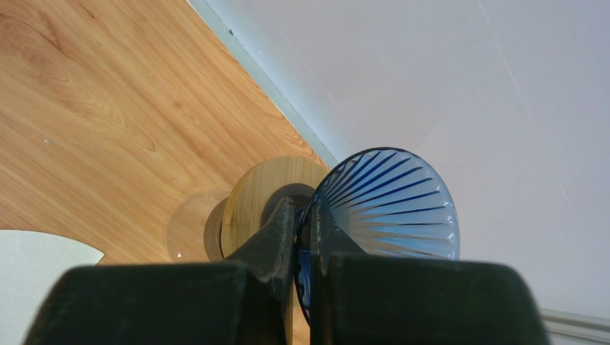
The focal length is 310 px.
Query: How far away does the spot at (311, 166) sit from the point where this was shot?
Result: 8.7in
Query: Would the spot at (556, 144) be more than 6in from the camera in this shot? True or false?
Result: True
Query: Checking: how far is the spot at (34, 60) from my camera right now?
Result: 9.7in
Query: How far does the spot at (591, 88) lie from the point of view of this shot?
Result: 9.5in
